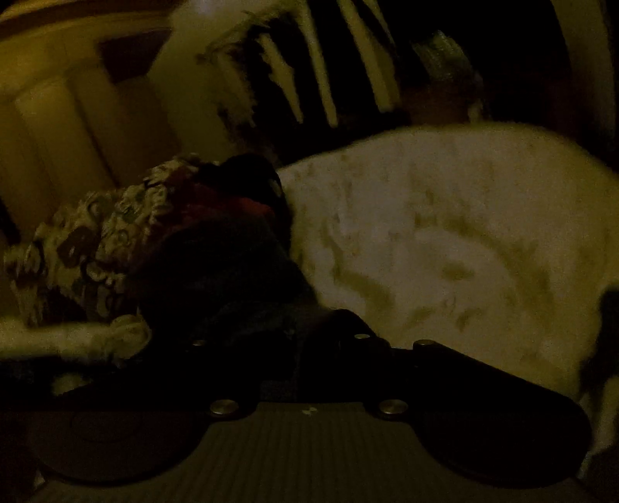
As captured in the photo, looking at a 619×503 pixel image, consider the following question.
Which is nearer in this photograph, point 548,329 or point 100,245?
point 548,329

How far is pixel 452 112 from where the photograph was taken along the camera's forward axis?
1.283 m

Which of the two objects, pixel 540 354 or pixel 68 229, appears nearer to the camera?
pixel 540 354

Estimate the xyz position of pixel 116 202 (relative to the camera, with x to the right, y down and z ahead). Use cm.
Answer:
(-39.3, -11.4, 49.3)

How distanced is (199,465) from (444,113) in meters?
1.692

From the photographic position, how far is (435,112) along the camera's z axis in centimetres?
132.5

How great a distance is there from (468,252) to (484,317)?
0.388 feet

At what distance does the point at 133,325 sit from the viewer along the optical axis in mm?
354

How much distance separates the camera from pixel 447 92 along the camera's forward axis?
48.77 inches

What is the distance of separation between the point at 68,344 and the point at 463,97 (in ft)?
5.894

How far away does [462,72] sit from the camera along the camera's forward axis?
114.4 centimetres

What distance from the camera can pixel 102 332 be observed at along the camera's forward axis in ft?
1.075

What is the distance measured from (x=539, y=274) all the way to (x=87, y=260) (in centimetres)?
66.8

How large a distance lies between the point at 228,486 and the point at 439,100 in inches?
66.56

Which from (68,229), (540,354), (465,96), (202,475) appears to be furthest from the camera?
(465,96)

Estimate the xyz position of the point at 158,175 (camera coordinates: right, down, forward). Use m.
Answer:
(-0.305, -0.168, 0.517)

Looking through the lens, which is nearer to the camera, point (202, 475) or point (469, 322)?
point (202, 475)

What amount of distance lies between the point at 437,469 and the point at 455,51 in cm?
172.6

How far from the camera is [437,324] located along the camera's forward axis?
28.2 cm

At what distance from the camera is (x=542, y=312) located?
22.0 cm

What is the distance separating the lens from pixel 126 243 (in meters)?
0.442

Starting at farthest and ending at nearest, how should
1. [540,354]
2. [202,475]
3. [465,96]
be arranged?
1. [465,96]
2. [540,354]
3. [202,475]

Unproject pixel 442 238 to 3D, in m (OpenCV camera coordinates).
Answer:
(0.199, -0.028, 0.396)
